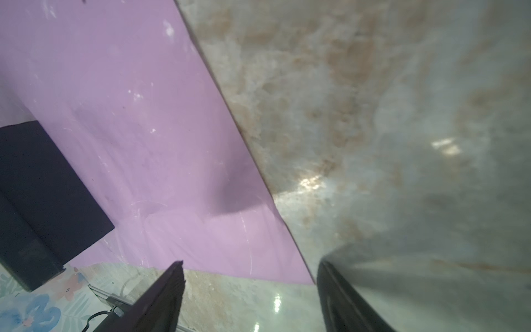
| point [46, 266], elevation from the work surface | 2.3 in |
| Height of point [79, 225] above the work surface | 1.0 in |
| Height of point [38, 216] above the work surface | 1.7 in |
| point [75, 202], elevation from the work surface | 0.6 in |
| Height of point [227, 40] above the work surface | 0.0 in |
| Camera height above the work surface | 2.6 in |
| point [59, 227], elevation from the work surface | 1.5 in |
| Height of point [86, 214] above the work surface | 0.6 in |
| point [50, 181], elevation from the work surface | 0.9 in |
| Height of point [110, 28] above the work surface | 0.0 in |
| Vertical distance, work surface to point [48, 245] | 2.0 in |
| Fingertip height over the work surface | 0.7 in |
